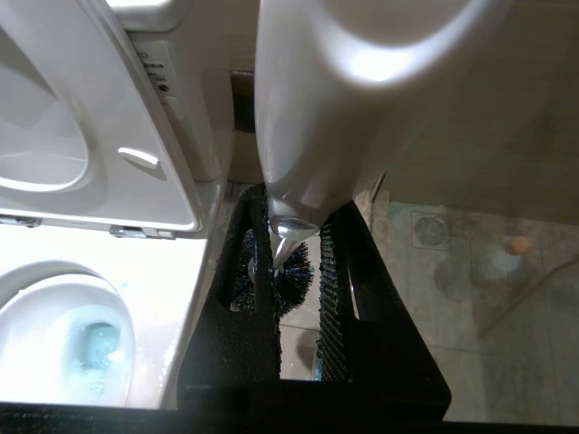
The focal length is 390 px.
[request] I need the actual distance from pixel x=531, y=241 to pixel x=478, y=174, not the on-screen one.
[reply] That's roughly 11.3 inches.
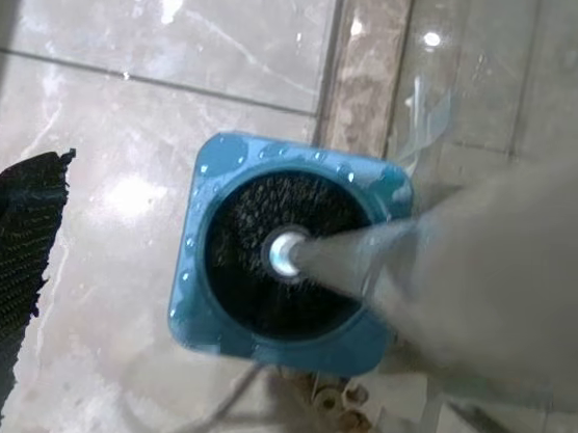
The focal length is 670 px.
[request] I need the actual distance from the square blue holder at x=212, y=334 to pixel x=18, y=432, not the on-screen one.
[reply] That's roughly 9.6 inches.
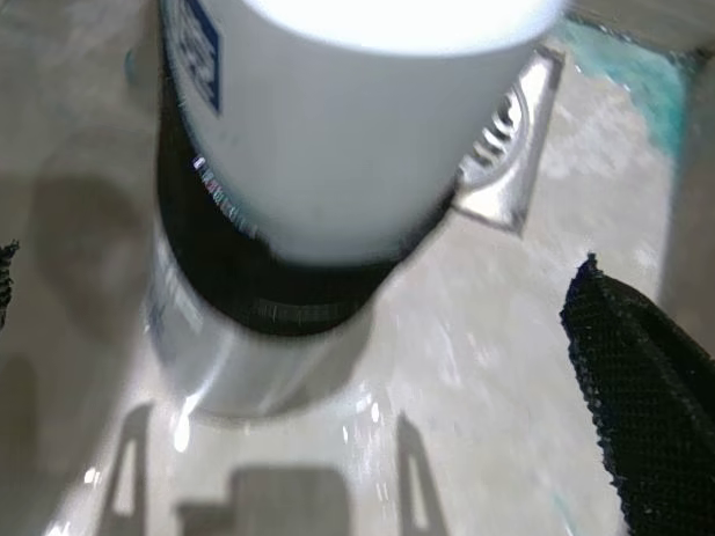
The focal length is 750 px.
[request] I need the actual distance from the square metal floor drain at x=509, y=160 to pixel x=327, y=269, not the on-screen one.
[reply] That's roughly 9.5 inches.
